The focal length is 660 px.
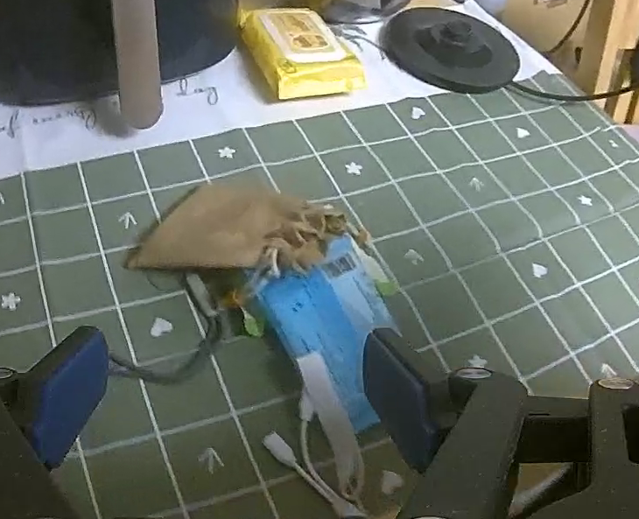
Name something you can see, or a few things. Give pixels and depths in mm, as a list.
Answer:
- blue soft pack (320,319): 416 mm
- green checked tablecloth (505,221): 536 mm
- yellow wipes pack (304,45): 590 mm
- tan drawstring pouch (233,230): 429 mm

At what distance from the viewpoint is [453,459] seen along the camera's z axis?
0.081m

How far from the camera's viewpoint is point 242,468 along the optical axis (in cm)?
37.4

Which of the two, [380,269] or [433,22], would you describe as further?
[433,22]

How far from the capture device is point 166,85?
0.583 m

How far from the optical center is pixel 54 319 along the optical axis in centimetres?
41.2

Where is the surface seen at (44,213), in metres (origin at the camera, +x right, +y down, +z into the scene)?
(-0.210, -0.033, 0.467)

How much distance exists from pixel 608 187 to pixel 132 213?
1.439 ft

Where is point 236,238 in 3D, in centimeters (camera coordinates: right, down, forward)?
(-5.3, -1.3, 41.9)

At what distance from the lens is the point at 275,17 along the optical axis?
61.4 centimetres

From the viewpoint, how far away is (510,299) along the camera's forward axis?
0.484 meters

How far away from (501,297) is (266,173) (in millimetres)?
213

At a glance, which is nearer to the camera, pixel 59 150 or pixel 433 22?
pixel 59 150

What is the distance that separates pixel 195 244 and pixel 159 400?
4.22 inches

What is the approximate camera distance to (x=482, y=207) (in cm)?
54.1

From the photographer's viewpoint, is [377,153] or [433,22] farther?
[433,22]

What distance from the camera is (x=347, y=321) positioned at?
16.51 inches

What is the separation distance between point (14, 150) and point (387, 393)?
480mm
